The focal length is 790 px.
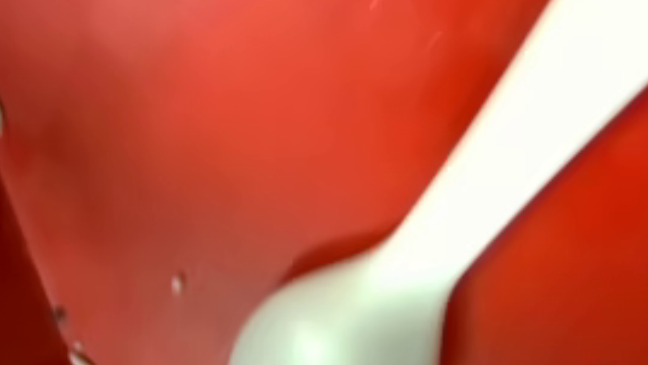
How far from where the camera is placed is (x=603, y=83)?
10.1 centimetres

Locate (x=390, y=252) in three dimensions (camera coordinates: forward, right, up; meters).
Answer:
(0.124, 0.011, -0.011)

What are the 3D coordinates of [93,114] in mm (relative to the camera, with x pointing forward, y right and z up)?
(138, -40, 11)

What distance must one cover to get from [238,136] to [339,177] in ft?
0.060

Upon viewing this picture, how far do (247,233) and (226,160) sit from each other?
0.044 feet

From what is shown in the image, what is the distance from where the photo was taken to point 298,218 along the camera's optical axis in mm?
131

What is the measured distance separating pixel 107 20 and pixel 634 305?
0.309 ft

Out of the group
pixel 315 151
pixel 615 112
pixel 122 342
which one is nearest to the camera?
pixel 615 112

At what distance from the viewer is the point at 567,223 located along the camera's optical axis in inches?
4.47

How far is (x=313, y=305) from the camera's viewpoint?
13.0 centimetres

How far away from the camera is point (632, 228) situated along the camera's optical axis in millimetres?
110

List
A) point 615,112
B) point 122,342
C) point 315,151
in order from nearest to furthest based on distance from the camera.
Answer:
point 615,112 < point 315,151 < point 122,342

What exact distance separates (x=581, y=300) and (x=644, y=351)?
0.013m

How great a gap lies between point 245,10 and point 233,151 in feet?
0.076

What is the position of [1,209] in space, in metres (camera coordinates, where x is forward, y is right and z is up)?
(0.152, -0.061, -0.005)

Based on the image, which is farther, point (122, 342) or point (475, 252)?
point (122, 342)

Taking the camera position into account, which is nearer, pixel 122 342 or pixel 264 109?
pixel 264 109

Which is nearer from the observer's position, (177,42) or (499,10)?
(499,10)

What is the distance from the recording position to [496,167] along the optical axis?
111mm

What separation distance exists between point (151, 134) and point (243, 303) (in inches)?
1.34

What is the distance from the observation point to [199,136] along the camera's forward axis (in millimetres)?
132

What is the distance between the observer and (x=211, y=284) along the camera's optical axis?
0.470 ft

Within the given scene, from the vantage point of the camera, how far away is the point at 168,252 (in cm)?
14.4
